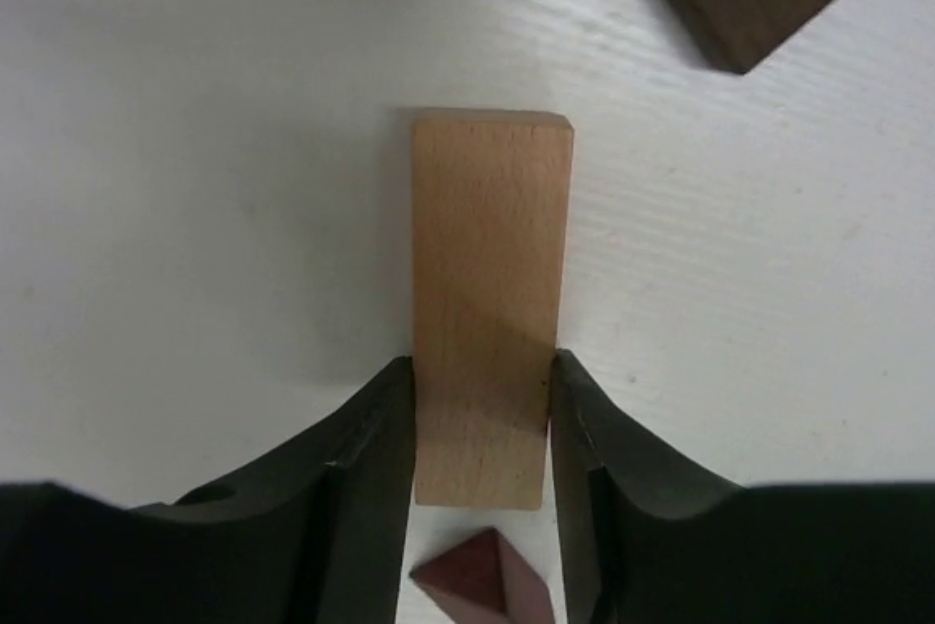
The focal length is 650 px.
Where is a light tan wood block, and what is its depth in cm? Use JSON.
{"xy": [491, 171], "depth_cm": 11.9}
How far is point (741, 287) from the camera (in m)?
0.153
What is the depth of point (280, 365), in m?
0.148
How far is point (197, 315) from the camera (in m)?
0.141
